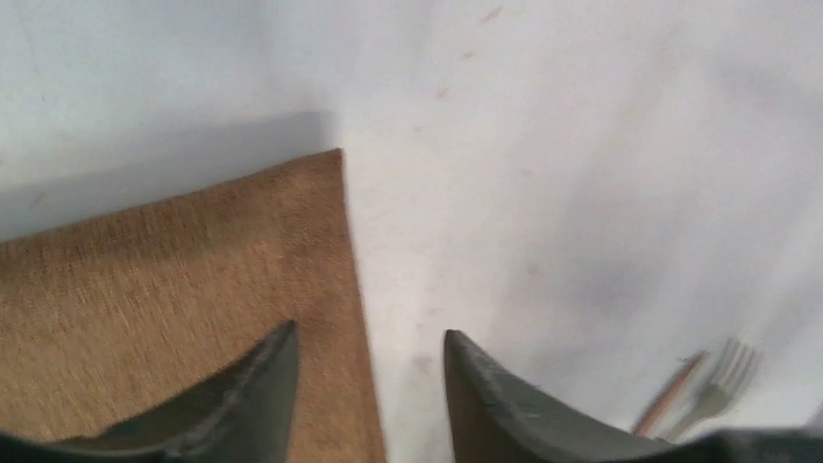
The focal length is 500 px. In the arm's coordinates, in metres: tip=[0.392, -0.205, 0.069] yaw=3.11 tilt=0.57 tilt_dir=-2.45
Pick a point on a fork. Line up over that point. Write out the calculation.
Fork: at (724, 379)
Going straight down, the gripper lands at: (320, 280)
Error right in the picture: about 0.333 m
Error up in the picture: about -0.175 m
Picture right, in the arm's axes = (cos(yaw), sin(yaw)) = (cos(3.11), sin(3.11)) = (-1.000, 0.032)
Picture up, in the arm's axes = (-sin(yaw), cos(yaw)) = (-0.032, -1.000)
Move = error right * picture right + error up * picture up = 0.333 * (-1.000, 0.032) + (-0.175) * (-0.032, -1.000) = (-0.327, 0.186) m
Target = tip + move = (0.392, -0.205) + (-0.327, 0.186) = (0.065, -0.019) m
Distance to move = sqrt((-0.327)^2 + 0.186^2) = 0.376 m
Lined up before moving (within 0.02 m)? 0.376 >= 0.02, so no
